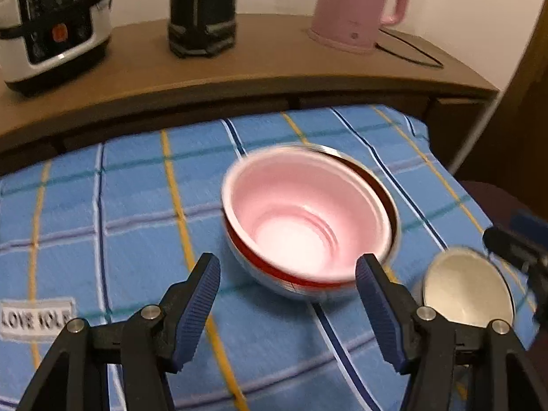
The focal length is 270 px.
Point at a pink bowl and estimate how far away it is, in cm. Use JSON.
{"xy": [304, 215], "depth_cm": 23.4}
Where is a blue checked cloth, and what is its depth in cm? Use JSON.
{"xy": [319, 387], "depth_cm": 15.5}
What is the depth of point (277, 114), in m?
0.37
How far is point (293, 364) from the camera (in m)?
0.17
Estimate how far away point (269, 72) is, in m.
0.35
